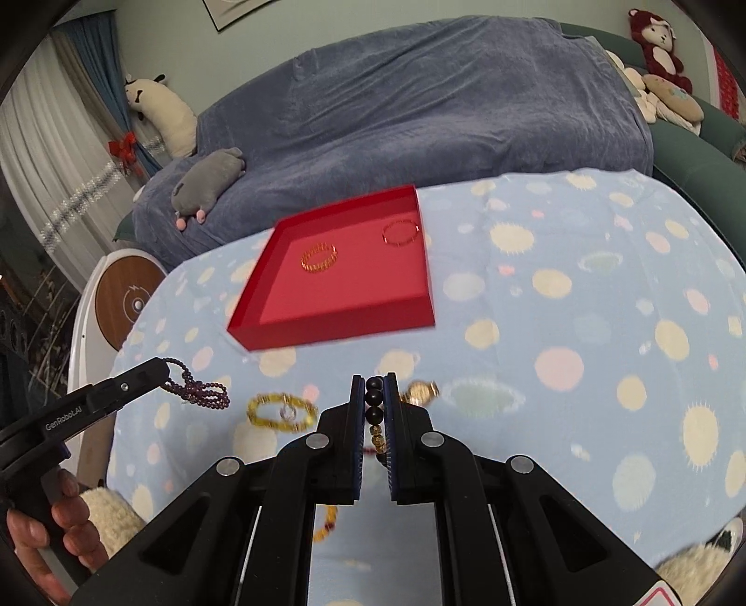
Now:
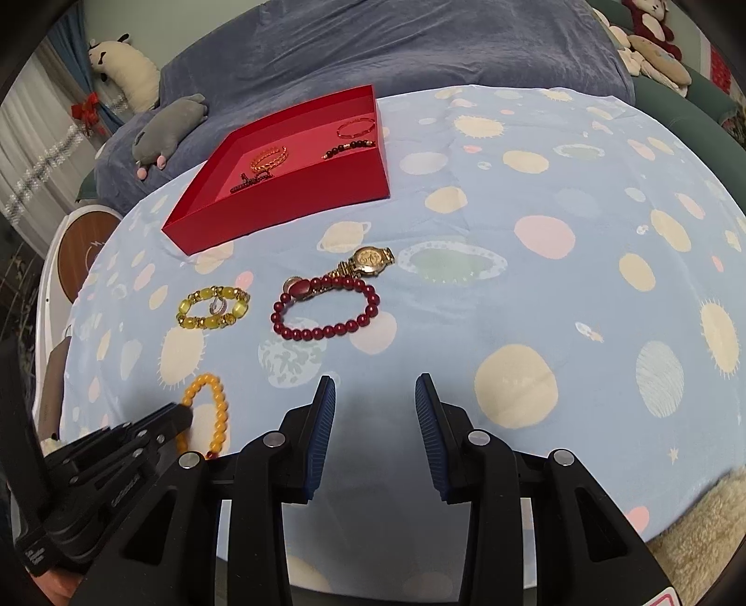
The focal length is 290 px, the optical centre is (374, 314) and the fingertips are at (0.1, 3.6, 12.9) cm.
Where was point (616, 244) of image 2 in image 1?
[618, 368]
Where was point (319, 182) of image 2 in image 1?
[375, 313]
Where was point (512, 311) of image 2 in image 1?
[524, 439]
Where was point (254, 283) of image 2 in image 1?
[320, 397]
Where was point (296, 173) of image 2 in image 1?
[356, 308]
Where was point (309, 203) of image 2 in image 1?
[365, 327]
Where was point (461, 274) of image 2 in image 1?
[490, 409]
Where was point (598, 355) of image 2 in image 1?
[584, 469]
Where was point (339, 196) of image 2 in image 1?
[391, 323]
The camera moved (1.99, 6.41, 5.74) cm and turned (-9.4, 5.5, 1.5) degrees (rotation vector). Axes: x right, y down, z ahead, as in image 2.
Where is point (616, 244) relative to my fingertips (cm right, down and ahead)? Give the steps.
Match in image 1: (618, 368)
Lens distortion: too large to triangulate
Depth ~ 15.7 cm
Right of the camera ~ 18.2 cm
Down from the camera ~ -5.3 cm
Offset = (right, down, depth) - fingertips = (18.2, -5.3, 15.7) - (0.1, 3.6, 12.9) = (18.1, -8.9, 2.8) cm
Would closing now pinch that exact spot? no
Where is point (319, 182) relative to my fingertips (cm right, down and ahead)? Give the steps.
Match in image 1: (375, 313)
Lens distortion: too large to triangulate
Depth ~ 21.8 cm
Right of the camera ~ -4.5 cm
Down from the camera ~ -10.8 cm
Offset = (right, down, depth) - fingertips = (-4.5, -10.8, 21.8) - (0.1, 3.6, 12.9) = (-4.6, -14.4, 8.9) cm
Would closing now pinch that exact spot? no
